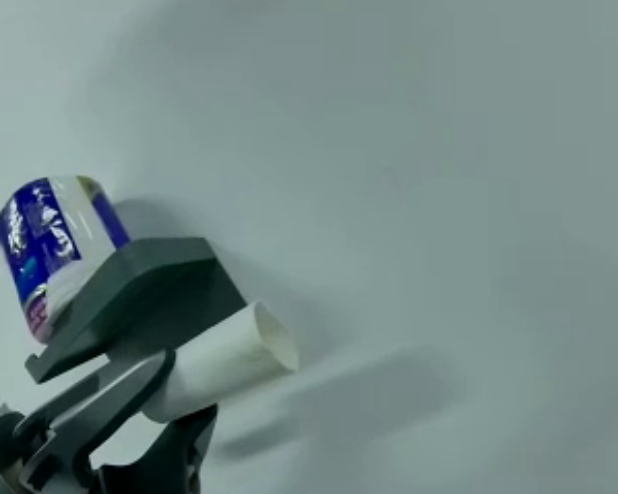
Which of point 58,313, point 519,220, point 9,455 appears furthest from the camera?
point 519,220

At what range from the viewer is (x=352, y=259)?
8.83 inches

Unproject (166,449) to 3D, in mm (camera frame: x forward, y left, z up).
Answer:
(142, 82, -114)

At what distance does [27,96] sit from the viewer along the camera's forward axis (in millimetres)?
284

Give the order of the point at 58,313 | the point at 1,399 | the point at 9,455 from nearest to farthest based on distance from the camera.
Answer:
the point at 9,455, the point at 58,313, the point at 1,399

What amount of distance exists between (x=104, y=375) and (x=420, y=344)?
20.6 cm

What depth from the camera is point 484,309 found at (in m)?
0.207

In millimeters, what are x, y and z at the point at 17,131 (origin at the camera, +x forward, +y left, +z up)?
(288, 330, 166)

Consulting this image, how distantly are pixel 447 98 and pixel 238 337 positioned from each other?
0.666ft

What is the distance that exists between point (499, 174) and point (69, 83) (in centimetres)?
38.7

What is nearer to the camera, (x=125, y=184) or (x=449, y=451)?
(x=449, y=451)

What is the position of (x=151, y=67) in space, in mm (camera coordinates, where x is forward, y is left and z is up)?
(251, 127, 164)

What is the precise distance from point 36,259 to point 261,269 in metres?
0.160

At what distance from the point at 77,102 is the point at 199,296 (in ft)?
0.783

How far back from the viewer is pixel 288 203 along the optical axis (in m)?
0.232

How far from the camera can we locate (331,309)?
0.745ft

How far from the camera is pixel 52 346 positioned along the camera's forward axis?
0.167 metres

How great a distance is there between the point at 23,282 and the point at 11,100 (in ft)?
0.988

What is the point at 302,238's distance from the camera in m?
0.230

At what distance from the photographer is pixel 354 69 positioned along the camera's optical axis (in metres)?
0.221

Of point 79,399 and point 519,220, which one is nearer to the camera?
point 79,399

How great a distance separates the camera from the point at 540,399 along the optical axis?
19.7 centimetres

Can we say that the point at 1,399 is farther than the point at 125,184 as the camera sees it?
Yes
